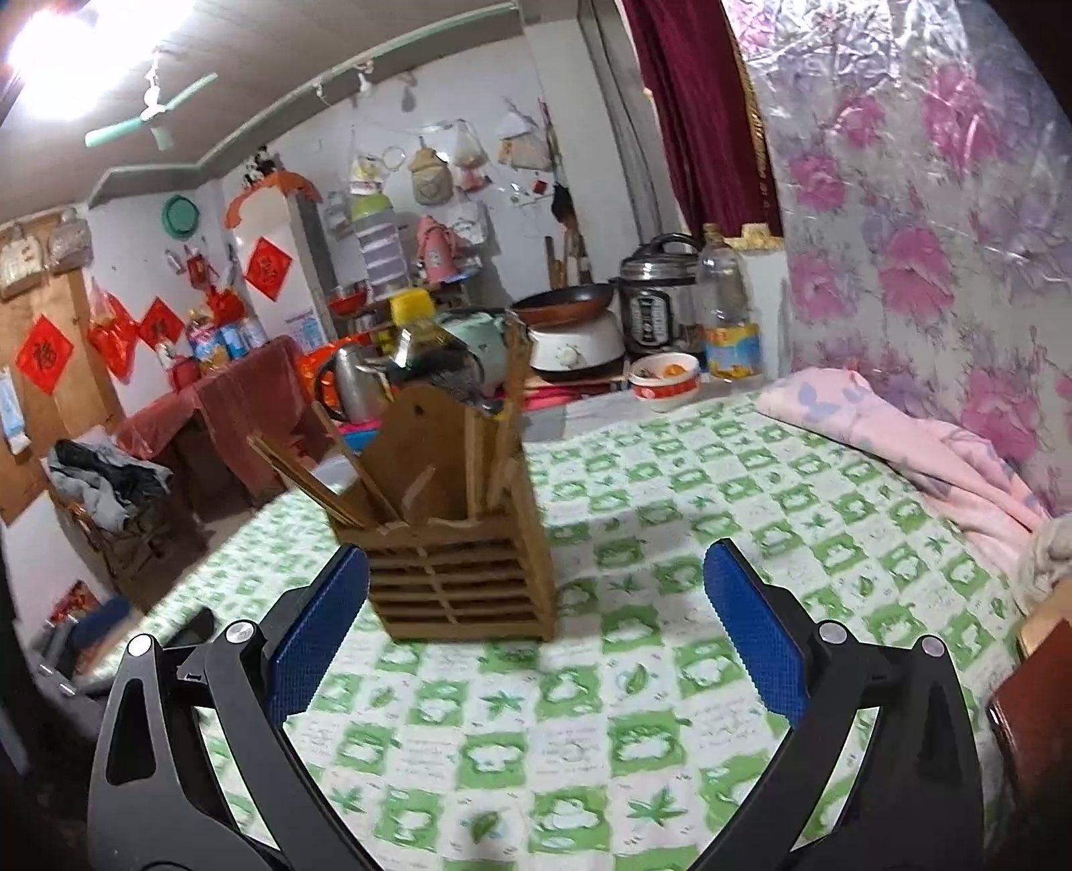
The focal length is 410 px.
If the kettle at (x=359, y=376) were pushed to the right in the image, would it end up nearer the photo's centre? Yes
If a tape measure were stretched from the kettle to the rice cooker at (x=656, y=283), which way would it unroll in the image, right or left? Right
